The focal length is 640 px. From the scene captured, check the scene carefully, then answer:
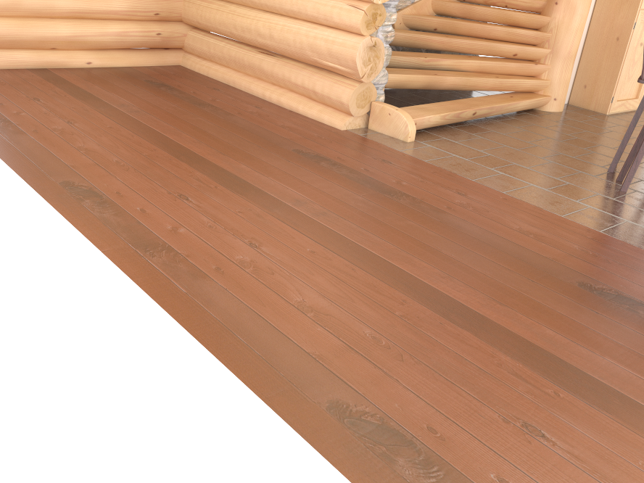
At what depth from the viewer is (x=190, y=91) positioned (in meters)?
6.96

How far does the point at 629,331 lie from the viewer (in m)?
3.26

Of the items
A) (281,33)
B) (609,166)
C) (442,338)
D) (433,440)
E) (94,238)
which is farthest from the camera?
(281,33)

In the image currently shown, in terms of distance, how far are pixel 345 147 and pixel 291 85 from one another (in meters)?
1.40

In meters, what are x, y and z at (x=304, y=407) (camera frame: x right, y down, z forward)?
(-0.07, 0.63, 2.45)

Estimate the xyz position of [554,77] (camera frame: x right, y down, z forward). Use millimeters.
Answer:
(2914, -2050, 8026)

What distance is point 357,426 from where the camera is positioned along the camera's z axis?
7.83 feet

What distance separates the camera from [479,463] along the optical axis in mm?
2281

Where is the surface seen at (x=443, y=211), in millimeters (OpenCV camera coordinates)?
(855, -212, 4517)

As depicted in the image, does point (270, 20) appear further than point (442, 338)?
Yes

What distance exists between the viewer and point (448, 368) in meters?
2.79

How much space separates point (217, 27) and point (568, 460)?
253 inches

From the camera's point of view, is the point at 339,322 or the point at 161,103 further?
the point at 161,103

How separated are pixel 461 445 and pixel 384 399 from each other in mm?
353

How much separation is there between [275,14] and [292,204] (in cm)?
327

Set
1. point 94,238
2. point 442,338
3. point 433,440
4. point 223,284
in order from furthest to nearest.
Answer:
point 94,238, point 223,284, point 442,338, point 433,440

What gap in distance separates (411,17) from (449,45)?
0.61 metres

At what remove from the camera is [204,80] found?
754 cm

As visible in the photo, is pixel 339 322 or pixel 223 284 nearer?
pixel 339 322

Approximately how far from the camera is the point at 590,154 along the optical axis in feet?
21.1

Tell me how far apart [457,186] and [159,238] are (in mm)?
2484

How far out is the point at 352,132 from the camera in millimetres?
6171

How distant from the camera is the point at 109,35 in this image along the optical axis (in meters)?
7.44
